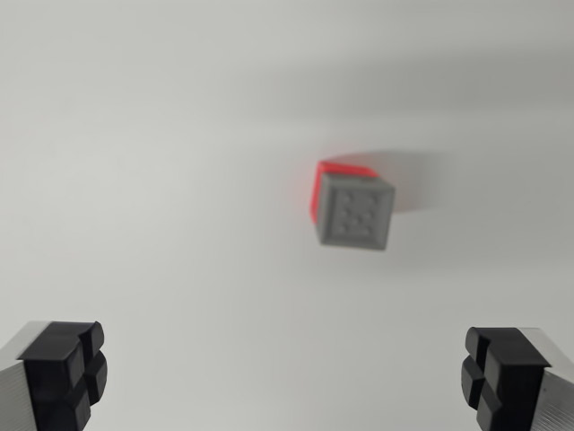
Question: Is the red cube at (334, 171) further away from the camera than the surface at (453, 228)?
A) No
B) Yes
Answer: A

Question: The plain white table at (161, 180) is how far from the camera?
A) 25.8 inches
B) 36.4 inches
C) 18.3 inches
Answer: C

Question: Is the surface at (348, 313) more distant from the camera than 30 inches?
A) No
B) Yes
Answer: A

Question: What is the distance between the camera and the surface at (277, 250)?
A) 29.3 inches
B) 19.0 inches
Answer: B

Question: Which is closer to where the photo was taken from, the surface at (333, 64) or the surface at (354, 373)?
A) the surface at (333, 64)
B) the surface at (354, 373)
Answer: A

